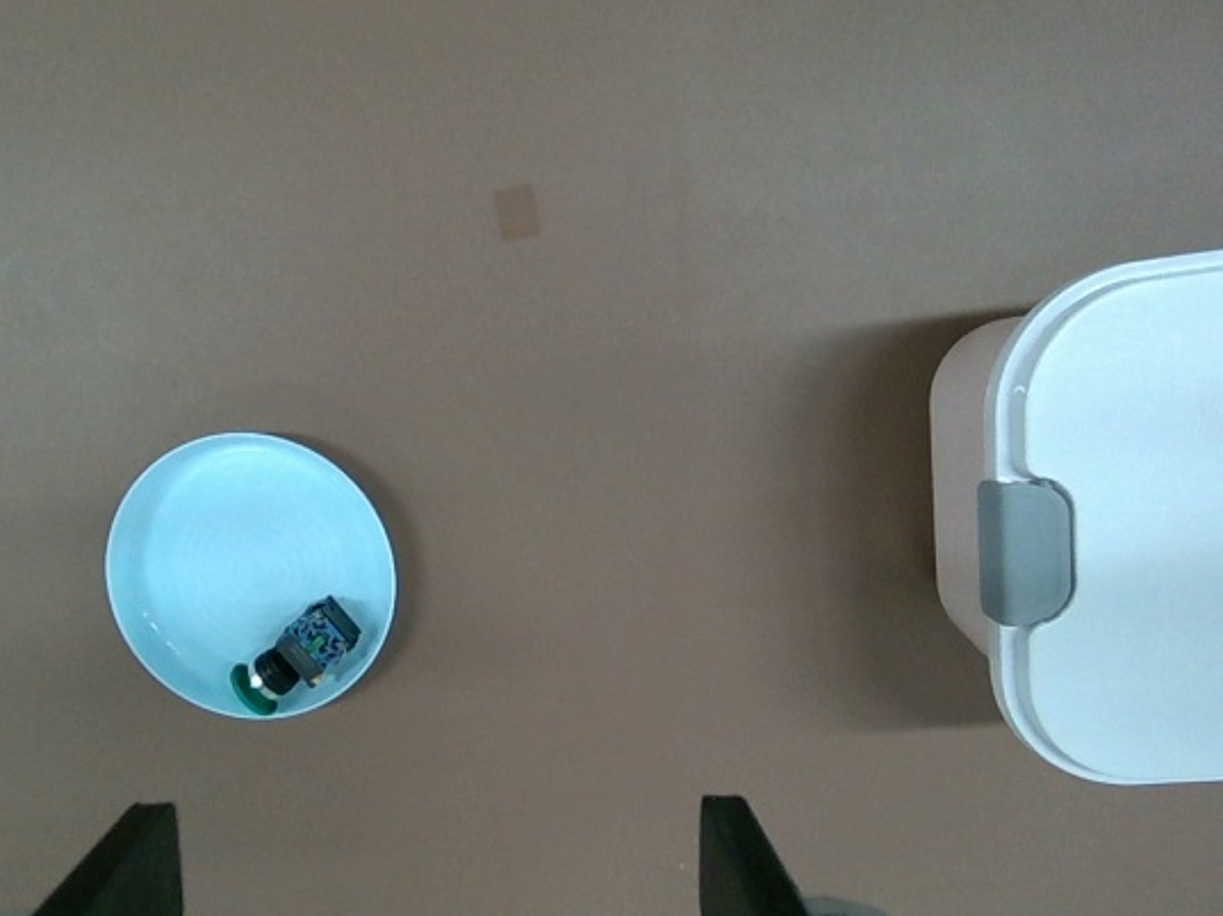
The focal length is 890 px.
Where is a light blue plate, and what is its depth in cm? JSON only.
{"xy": [244, 527], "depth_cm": 56.5}
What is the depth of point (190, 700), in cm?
56.6
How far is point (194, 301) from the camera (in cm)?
54.6
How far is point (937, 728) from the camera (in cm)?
55.7
